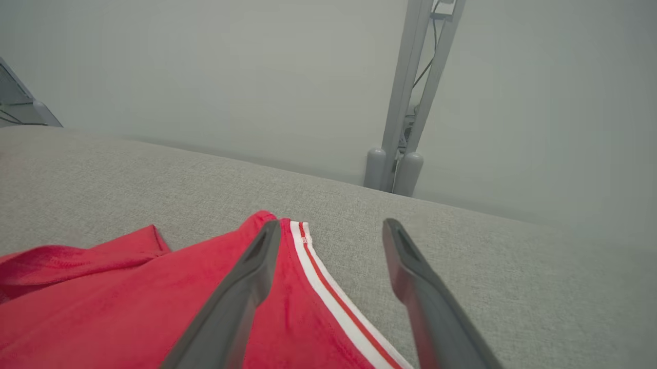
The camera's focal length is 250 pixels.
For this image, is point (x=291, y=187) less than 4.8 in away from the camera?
No
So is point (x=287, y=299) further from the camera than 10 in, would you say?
No
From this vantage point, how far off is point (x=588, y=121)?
Approx. 14.5 in
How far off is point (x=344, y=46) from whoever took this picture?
Approx. 15.8 in
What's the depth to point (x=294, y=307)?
Approx. 7.2 in
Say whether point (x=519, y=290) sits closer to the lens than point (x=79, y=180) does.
Yes
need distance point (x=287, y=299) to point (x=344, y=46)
Approx. 15.4 in
